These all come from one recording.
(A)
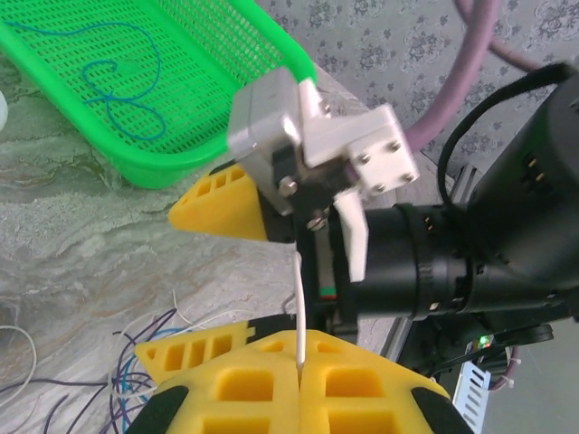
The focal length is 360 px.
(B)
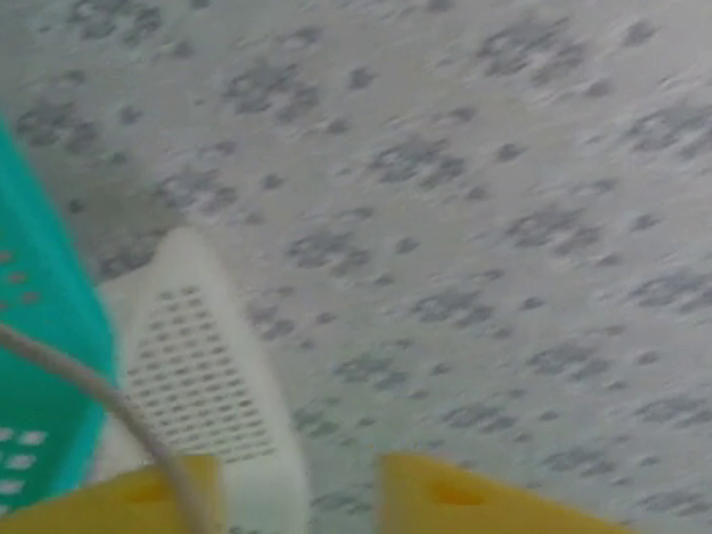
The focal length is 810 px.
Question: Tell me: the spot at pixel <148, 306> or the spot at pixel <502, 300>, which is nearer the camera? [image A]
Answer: The spot at pixel <502, 300>.

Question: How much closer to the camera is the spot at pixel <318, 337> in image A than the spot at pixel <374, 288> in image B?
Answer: 0.421 m.

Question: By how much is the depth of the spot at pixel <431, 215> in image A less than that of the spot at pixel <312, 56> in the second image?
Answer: 0.222 m.

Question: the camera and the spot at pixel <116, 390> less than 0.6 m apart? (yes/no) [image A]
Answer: Yes.

